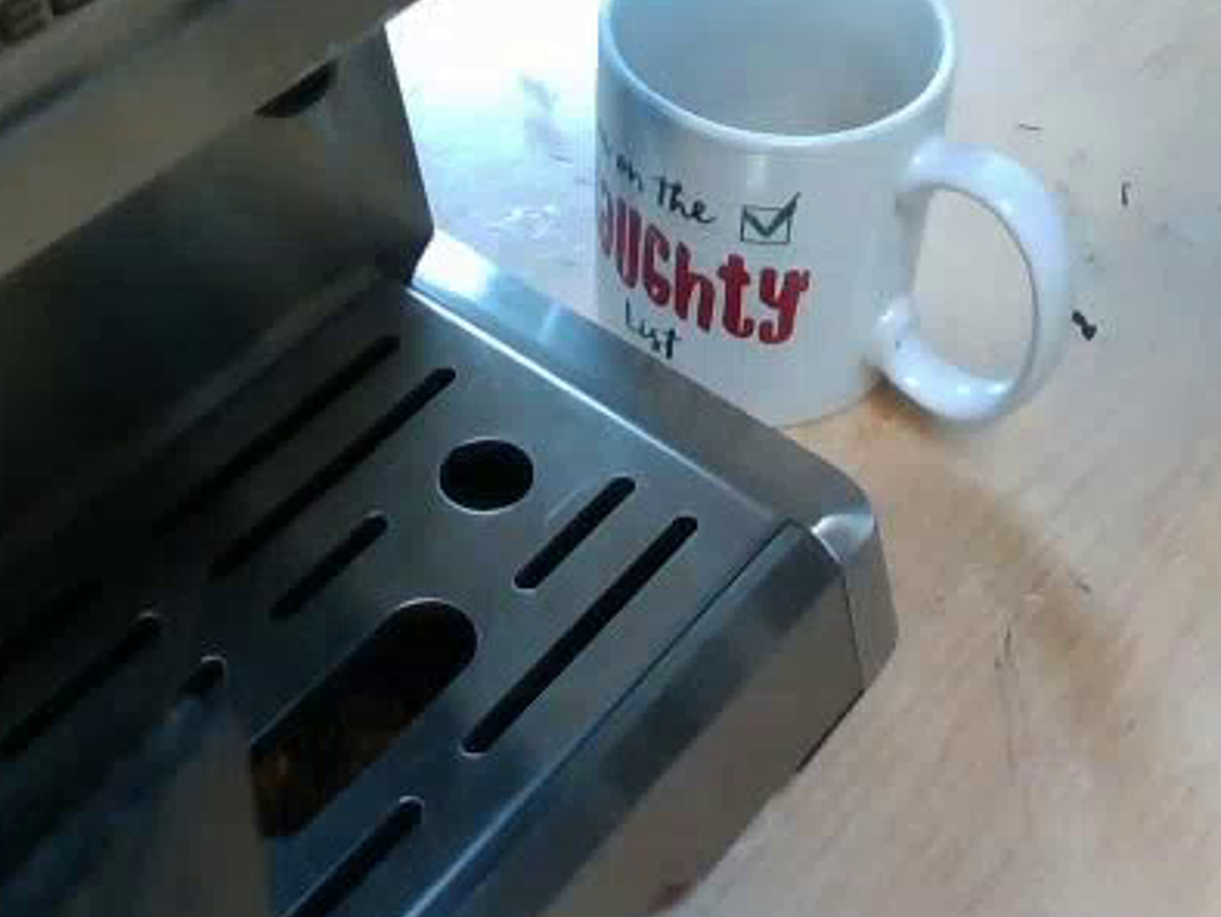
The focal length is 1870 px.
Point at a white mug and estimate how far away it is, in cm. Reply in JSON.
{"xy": [748, 218], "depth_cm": 40.5}
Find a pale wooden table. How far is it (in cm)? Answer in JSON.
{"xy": [1213, 621], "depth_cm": 43.4}
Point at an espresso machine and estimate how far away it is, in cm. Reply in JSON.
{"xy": [4, 1], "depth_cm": 15.2}
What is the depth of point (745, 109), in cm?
47.9
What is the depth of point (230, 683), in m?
0.34
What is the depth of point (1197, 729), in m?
0.41
